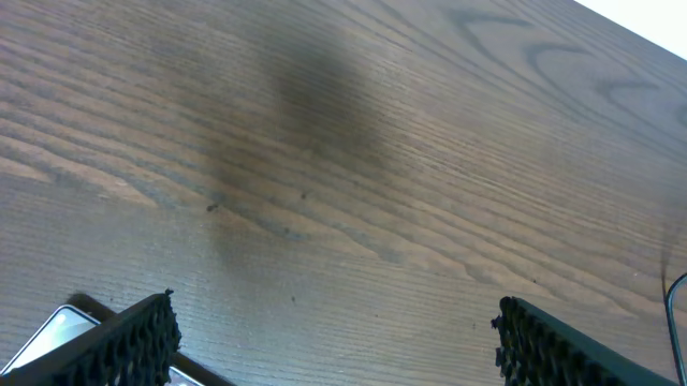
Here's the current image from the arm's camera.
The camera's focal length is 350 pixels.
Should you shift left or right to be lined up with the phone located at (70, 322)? left
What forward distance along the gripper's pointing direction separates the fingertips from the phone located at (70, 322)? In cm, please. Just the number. 7.2
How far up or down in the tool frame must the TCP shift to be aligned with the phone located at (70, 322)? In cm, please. down 7.9
